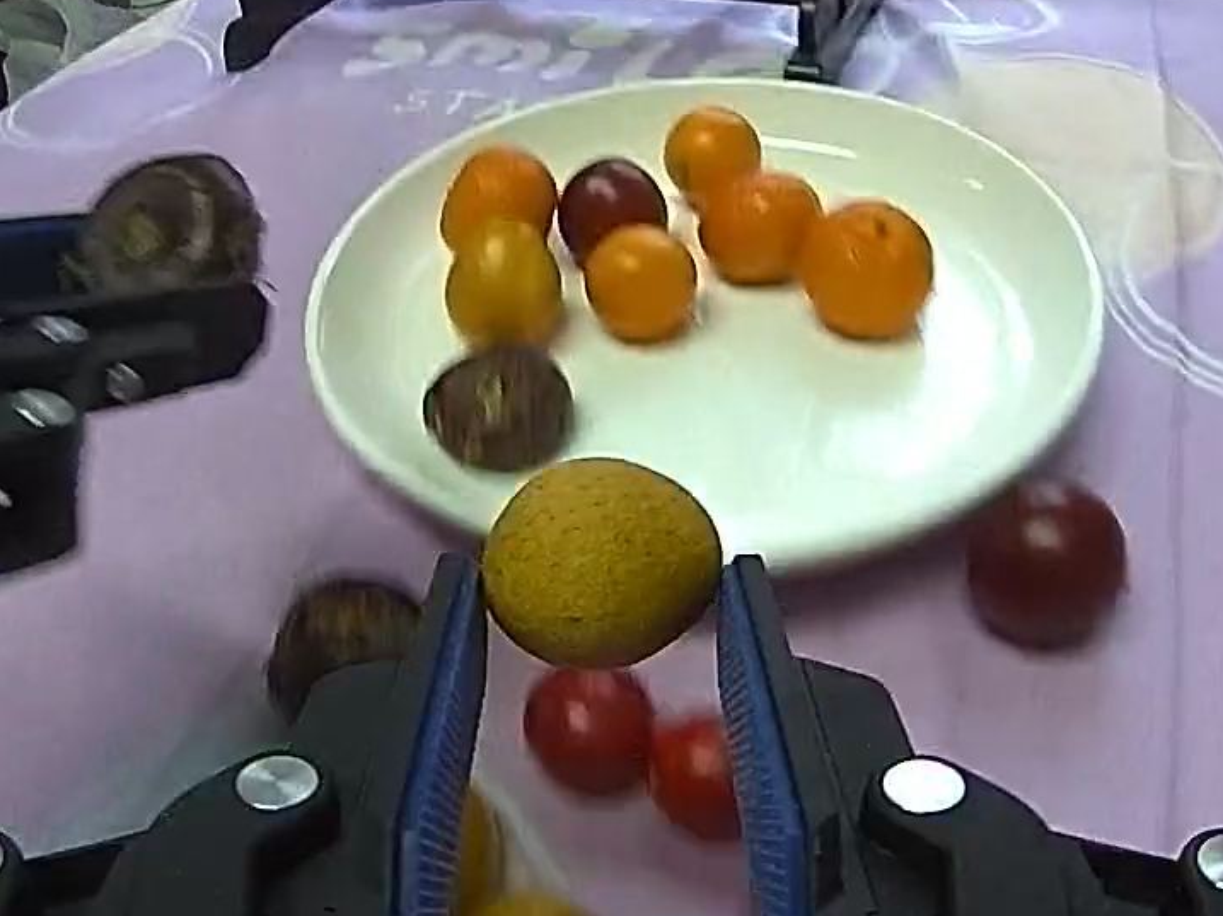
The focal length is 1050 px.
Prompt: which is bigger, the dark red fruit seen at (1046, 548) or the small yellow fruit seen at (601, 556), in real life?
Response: the dark red fruit

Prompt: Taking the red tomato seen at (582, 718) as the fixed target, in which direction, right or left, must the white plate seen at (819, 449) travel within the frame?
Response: left

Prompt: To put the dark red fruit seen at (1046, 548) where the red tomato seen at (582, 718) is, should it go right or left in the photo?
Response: left

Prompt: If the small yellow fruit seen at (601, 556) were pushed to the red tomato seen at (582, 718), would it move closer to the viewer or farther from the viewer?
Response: farther

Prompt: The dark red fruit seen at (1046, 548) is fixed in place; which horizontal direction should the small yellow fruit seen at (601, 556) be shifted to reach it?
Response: right

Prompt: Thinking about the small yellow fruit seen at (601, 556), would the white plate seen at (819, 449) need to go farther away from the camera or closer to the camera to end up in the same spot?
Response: closer

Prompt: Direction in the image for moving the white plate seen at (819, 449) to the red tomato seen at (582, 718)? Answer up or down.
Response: down

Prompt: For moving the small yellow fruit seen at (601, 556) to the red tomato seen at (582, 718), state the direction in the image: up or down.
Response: down

